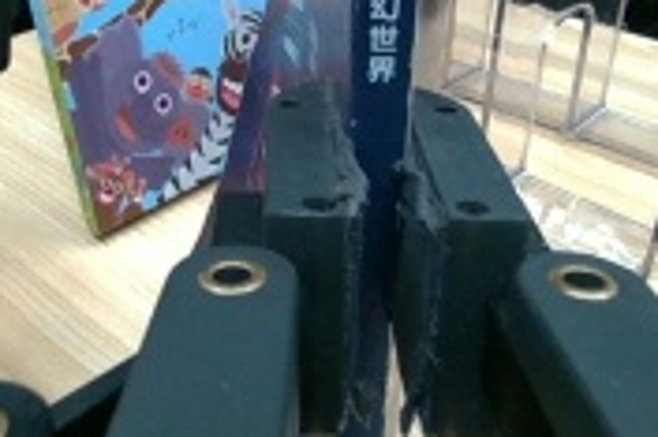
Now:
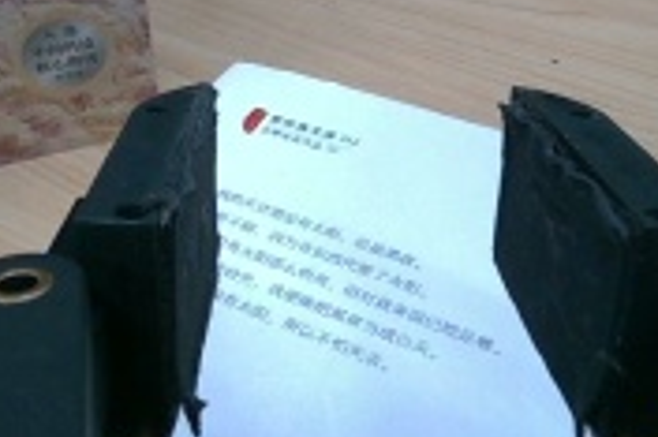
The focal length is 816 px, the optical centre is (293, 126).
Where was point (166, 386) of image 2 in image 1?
on the gripper
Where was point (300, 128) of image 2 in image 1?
out of view
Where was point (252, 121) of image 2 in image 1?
out of view
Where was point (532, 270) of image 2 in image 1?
on the gripper
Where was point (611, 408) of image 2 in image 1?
on the gripper
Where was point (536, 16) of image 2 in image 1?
out of view
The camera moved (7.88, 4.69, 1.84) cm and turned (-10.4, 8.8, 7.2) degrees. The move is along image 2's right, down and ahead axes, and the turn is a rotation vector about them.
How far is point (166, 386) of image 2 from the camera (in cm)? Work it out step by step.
Same point in image 1: it moves with the camera, so can't triangulate
Estimated depth ≈ 7.9 cm
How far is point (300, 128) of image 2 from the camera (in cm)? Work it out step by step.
Same point in image 1: out of view, so can't triangulate
Estimated depth ≈ 20.4 cm
